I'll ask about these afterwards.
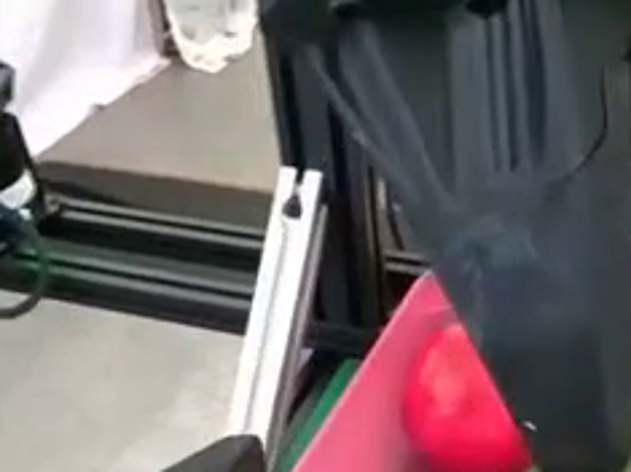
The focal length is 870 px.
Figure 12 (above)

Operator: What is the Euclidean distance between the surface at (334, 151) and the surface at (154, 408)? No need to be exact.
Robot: 1.5 metres
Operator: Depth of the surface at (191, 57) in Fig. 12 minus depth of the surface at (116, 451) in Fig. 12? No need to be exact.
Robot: 1.7 metres
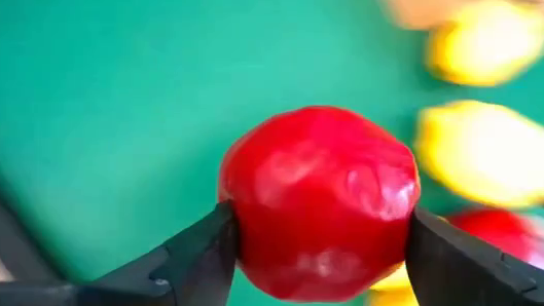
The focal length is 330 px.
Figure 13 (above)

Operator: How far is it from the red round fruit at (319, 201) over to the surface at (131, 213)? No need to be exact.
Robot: 0.2 metres
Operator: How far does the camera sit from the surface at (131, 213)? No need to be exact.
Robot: 0.2 metres
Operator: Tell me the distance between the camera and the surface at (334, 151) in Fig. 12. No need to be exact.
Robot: 0.4 metres
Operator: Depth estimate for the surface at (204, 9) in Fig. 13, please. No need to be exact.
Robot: 0.2 metres
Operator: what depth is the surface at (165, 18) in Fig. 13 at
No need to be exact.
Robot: 0.2 metres
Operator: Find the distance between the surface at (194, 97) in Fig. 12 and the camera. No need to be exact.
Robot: 3.2 metres
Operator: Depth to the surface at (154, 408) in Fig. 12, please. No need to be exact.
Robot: 1.8 metres
